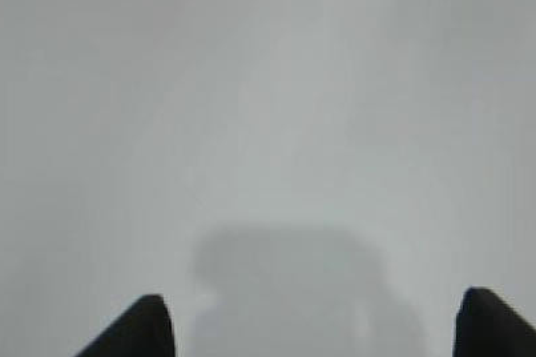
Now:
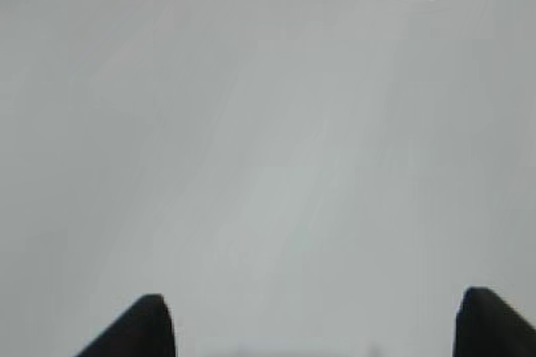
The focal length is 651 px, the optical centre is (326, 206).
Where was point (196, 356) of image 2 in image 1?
out of view
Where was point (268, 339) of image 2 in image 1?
out of view
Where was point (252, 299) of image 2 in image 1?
out of view
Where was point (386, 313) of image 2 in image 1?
out of view
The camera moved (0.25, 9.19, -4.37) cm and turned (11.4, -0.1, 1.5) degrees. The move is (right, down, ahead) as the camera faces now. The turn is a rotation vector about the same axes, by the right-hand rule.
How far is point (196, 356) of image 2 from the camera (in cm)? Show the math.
Same point in image 1: out of view, so can't triangulate
Depth by eye ≈ 28.1 cm
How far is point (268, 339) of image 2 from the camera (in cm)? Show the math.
Same point in image 1: out of view, so can't triangulate
Depth by eye ≈ 28.8 cm
